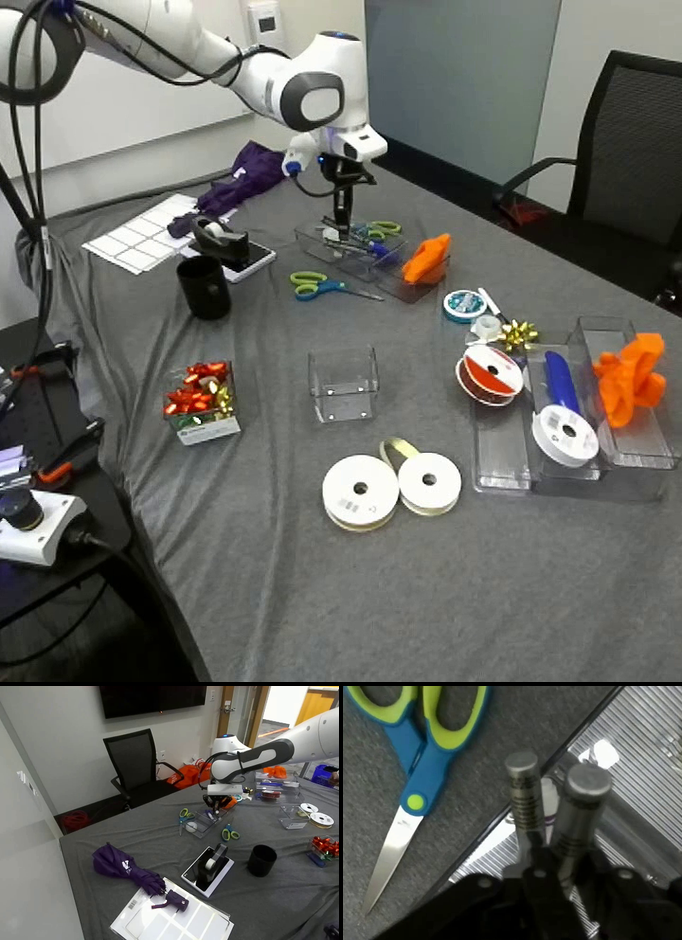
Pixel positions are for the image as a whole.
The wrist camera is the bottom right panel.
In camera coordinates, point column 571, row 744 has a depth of 25 cm.
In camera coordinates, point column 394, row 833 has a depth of 26 cm.
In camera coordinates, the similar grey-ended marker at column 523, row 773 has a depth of 16 cm.
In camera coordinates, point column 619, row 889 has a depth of 12 cm.
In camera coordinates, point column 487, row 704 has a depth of 24 cm.
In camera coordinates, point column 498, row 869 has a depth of 27 cm.
